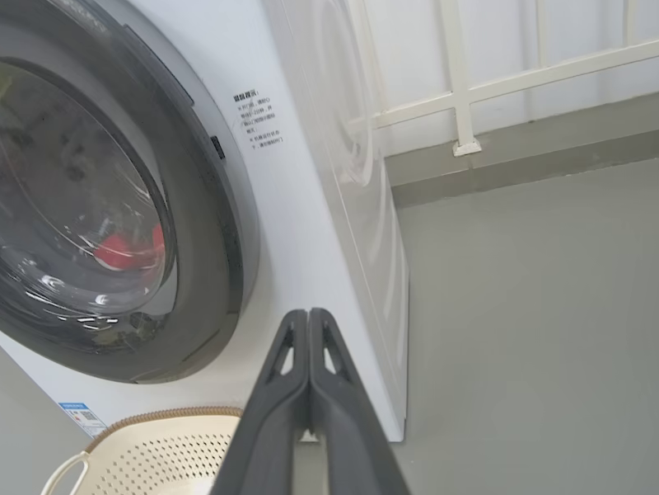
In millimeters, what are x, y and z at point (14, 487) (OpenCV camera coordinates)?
(-577, 442, 666)

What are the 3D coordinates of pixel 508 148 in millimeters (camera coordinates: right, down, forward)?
(447, -247, 1057)

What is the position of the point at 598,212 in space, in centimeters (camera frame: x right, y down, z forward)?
(54.1, -7.0, 85.7)

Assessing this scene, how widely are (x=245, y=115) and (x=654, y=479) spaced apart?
55.4cm

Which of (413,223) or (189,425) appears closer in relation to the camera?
(189,425)

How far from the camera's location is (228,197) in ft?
1.06

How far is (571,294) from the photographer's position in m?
0.69

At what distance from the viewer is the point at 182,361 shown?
0.43 m

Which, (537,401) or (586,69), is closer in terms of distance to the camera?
(537,401)

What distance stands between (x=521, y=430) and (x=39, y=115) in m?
0.67

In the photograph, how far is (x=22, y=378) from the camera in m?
0.97

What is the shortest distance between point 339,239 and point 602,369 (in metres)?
0.44

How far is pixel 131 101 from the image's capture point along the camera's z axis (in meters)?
0.30

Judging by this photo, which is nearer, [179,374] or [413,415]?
[179,374]

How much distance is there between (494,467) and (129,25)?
58.9cm

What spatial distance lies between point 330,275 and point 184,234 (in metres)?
0.14

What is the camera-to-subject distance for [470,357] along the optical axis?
642mm

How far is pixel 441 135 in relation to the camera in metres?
1.13

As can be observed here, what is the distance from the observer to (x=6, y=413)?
0.86 metres

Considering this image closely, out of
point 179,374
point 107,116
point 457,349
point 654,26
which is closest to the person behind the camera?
point 107,116

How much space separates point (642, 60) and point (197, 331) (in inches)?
44.13

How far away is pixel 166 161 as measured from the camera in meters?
0.32

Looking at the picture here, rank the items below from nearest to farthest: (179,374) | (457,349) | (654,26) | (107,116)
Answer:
(107,116) → (179,374) → (457,349) → (654,26)
